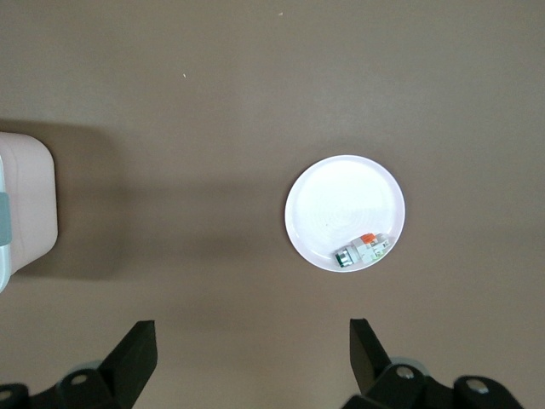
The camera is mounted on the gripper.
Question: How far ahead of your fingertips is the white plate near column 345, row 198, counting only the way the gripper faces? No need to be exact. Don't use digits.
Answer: thirty-six centimetres

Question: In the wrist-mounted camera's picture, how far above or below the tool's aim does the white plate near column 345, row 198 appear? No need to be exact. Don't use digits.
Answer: three centimetres up

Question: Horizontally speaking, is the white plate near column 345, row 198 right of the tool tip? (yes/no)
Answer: yes

